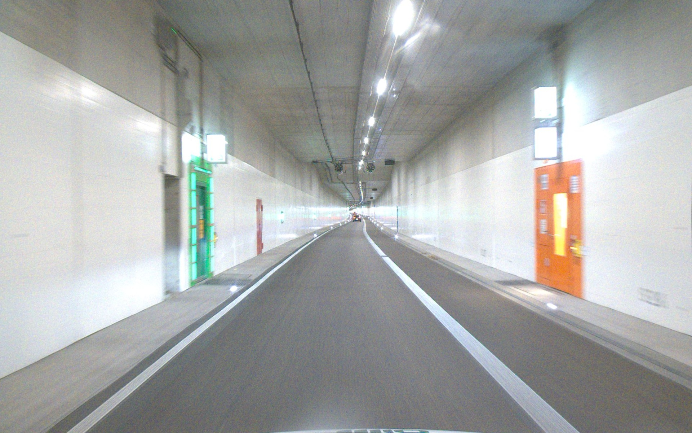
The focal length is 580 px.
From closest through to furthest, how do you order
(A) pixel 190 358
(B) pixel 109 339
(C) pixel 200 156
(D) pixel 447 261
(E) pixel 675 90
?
1. (A) pixel 190 358
2. (B) pixel 109 339
3. (E) pixel 675 90
4. (C) pixel 200 156
5. (D) pixel 447 261

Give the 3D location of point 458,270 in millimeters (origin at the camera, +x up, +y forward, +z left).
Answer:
(-1606, 17121, -3148)

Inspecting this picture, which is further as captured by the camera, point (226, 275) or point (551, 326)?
point (226, 275)

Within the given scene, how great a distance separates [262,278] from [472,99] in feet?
29.1

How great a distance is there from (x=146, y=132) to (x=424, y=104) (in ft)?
39.0

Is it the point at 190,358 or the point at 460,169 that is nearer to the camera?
the point at 190,358

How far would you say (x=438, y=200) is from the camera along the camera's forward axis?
88.4 ft

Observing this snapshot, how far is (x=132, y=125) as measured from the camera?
8604mm

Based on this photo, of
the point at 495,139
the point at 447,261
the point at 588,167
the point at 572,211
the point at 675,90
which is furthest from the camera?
the point at 447,261

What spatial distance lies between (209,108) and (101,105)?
20.7ft

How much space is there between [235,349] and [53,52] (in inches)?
144

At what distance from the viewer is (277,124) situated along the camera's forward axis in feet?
75.0

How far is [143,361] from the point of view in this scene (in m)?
5.99

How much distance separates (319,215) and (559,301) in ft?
166

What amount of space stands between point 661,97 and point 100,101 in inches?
296

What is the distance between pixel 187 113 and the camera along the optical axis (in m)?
11.0

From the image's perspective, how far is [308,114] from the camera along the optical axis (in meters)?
21.0

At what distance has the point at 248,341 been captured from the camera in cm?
715

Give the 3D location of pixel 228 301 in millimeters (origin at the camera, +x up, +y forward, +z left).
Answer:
(-1520, 10519, 2224)

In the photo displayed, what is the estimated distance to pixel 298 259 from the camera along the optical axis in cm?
2011

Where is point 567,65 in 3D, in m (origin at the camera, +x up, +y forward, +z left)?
(2.75, 11.41, -4.23)

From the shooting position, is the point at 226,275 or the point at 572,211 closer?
the point at 572,211

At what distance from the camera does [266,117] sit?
69.3ft
